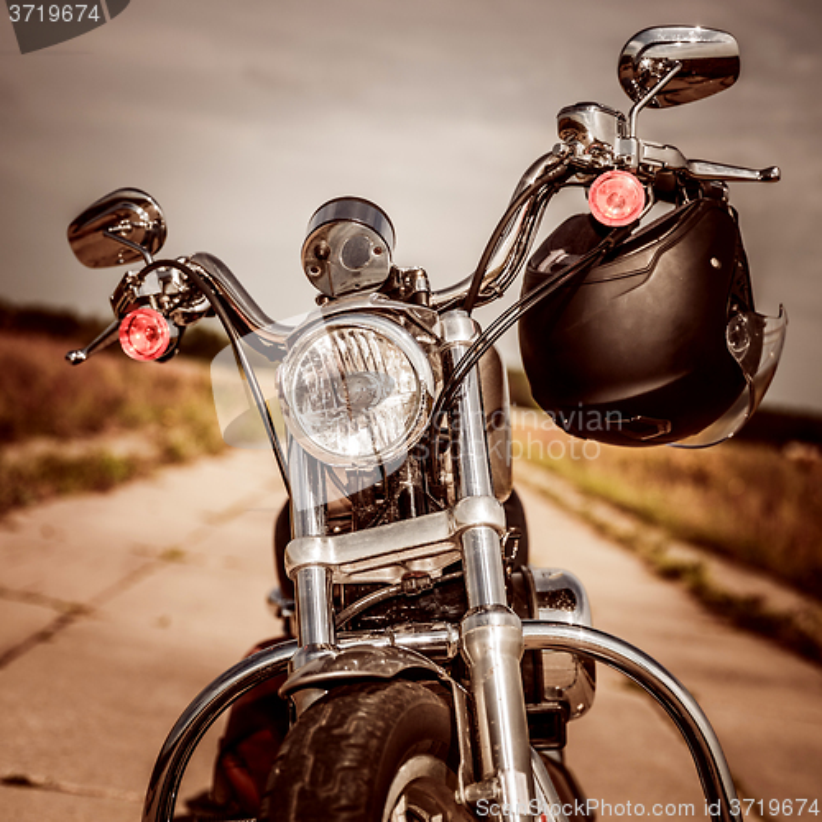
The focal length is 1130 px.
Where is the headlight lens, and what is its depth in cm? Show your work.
Location: (355, 390)
Opposite edges: (286, 420), (428, 362)
Size in the image = sqrt((428 - 286)^2 + (420 - 362)^2) = 153 px
Real size ≈ 14.6 cm
Depth = focal length * real size / size in the image = 1130 * 14.6 / 153 = 107.8 cm
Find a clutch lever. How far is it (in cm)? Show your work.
Location: (96, 344)
Opposite edges: (69, 362), (119, 326)
Size in the image = sqrt((119 - 69)^2 + (362 - 326)^2) = 62 px
Real size ≈ 6.9 cm
Depth = focal length * real size / size in the image = 1130 * 6.9 / 62 = 125.8 cm
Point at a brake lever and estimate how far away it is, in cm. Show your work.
Location: (694, 165)
Opposite edges: (617, 147), (778, 180)
Size in the image = sqrt((778 - 617)^2 + (180 - 147)^2) = 164 px
Real size ≈ 17.3 cm
Depth = focal length * real size / size in the image = 1130 * 17.3 / 164 = 119.2 cm
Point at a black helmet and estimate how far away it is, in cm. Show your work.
Location: (651, 331)
Opposite edges: (523, 357), (783, 311)
Size in the image = sqrt((783 - 523)^2 + (357 - 311)^2) = 264 px
Real size ≈ 28.6 cm
Depth = focal length * real size / size in the image = 1130 * 28.6 / 264 = 122.4 cm
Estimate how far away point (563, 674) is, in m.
1.295
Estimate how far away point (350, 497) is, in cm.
118.6
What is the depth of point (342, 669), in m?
1.008
